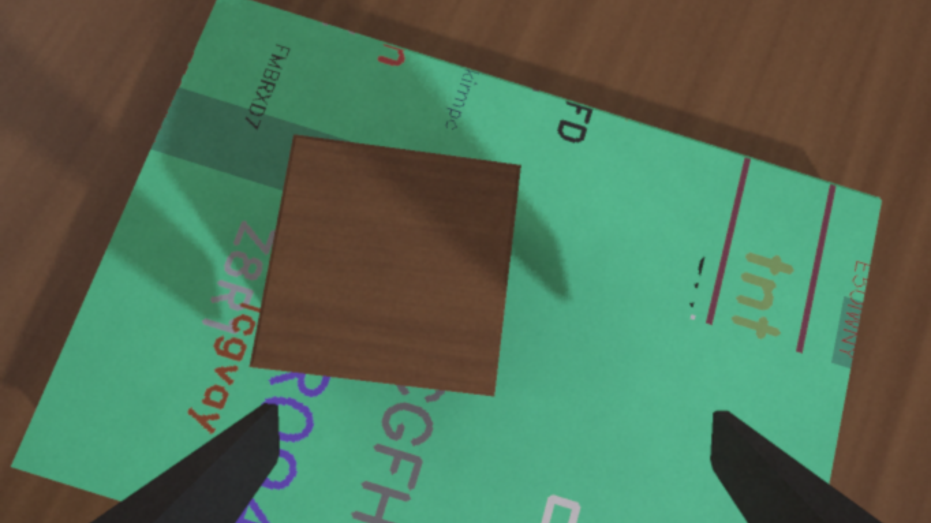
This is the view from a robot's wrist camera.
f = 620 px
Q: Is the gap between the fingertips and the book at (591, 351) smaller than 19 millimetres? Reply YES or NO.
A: NO
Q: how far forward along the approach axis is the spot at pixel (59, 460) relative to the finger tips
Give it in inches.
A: 0.7 inches
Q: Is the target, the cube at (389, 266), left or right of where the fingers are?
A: left
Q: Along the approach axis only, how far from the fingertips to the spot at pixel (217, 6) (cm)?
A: 5.6 centimetres
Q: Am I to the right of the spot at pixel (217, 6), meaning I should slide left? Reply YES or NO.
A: YES
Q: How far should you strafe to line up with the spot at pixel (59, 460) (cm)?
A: left: 9.9 centimetres
